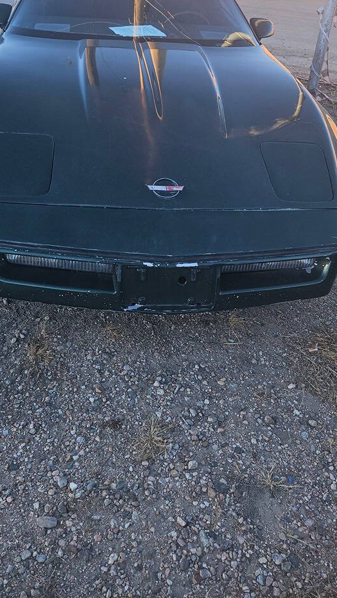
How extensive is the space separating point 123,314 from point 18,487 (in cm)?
93

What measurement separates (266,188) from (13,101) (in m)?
1.17

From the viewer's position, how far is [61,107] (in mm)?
2216

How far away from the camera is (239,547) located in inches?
64.9

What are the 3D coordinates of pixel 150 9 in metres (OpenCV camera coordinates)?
(-0.11, -1.86, 3.20)

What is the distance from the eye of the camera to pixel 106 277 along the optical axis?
6.27ft

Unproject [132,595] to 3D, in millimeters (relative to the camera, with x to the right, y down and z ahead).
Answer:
(-100, 815, 1507)

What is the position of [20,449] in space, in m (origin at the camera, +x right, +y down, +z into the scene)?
(-0.52, 0.53, 1.87)

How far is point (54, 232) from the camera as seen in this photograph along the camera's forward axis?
6.07 ft

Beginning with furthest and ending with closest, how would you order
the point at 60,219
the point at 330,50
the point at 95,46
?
the point at 330,50 → the point at 95,46 → the point at 60,219

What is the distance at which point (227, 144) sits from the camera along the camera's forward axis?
2.16 metres

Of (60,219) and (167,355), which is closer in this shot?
(60,219)

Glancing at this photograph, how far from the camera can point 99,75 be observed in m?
2.44

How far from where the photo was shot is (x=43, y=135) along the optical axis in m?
2.09

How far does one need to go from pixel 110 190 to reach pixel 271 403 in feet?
3.47

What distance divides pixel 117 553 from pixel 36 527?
26cm

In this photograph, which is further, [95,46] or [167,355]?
[95,46]

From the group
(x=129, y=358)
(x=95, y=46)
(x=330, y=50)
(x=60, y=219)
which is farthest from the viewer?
(x=330, y=50)

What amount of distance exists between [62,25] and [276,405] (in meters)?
2.48

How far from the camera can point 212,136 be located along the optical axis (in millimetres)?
2178

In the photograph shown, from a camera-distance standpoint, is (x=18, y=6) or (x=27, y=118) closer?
(x=27, y=118)

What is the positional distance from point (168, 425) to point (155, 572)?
535 mm

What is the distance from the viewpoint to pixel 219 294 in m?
1.98
